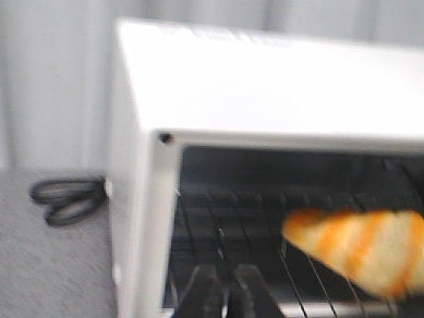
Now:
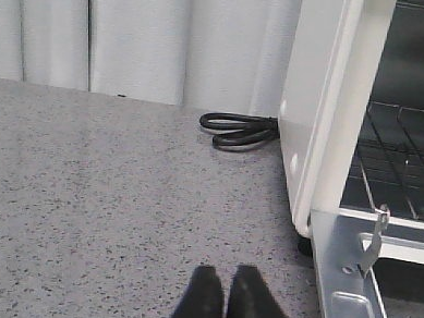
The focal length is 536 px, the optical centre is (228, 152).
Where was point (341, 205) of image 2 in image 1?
[164, 306]
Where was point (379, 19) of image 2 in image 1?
[167, 172]
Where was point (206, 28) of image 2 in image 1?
[24, 92]
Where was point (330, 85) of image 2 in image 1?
[134, 227]
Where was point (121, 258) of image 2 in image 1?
out of view
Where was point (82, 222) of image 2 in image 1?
out of view
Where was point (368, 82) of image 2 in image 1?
[167, 220]
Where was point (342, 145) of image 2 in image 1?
[153, 268]
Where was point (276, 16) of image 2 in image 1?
[95, 77]
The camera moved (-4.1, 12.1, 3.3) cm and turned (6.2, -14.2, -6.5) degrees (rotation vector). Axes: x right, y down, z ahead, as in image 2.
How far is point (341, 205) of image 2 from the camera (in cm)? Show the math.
In image 1: (164, 306)
Lens distortion: small
Corrected for the turn = (164, 306) rotated by (-6.2, 14.2, 6.5) degrees = (276, 370)
Shift in y = 370 - 205 = 165 px
Pixels from centre = 370 - 152 = 218 px
Depth = (focal length * move down - pixels from centre * move ahead) / shift = (536 * 12.1 - 218 * 3.3) / 165 = (6485.6 - 719.4) / 165 = 5766.2 / 165 = 34.9 cm
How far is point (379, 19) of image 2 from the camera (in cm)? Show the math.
In image 1: (167, 172)
Lens distortion: small
Corrected for the turn = (167, 172) rotated by (-6.2, 14.2, 6.5) degrees = (295, 231)
Shift in y = 231 - 19 = 212 px
Pixels from centre = 231 - 152 = 79 px
Depth = (focal length * move down - pixels from centre * move ahead) / shift = (536 * 12.1 - 79 * 3.3) / 212 = (6485.6 - 260.7) / 212 = 6224.9 / 212 = 29.4 cm
